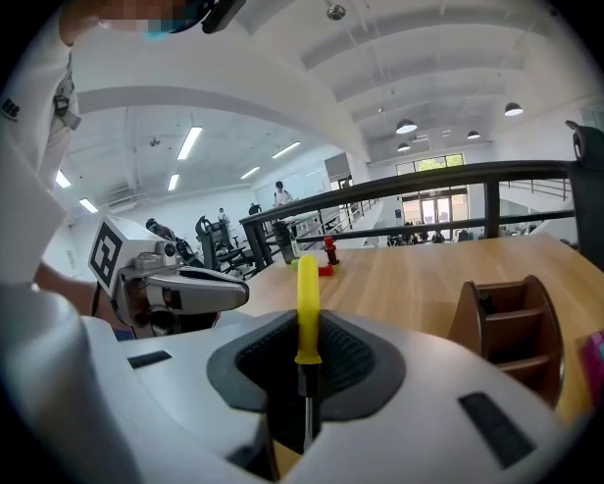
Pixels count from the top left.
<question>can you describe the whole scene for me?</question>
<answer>a gripper is holding a screwdriver with a yellow handle in front of a light wooden table, which has a brown compartment holder and a few small items on it. another gripper-like device with a black and white marker is on the left, near a person in a light top. behind a dark railing there's a large white room with a curved ceiling, hanging lights and some people in the distance.</answer>
<question>Looking at this photo, what's the depth of the point at <346, 287> (feet)?</question>
<answer>1.3 feet.</answer>
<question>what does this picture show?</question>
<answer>a gripper holding a yellow-handled screwdriver over a wooden table in a big, bright indoor space.</answer>
<question>What's the distance between the point at <186, 170> and the screwdriver seen at <306, 297> (feet)?</question>
<answer>22.0 feet.</answer>
<question>How far away from the viewer does the screwdriver seen at <306, 297> sit (feet)?</question>
<answer>0.4 feet.</answer>
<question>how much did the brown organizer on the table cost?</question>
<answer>can't tell from the photo</answer>
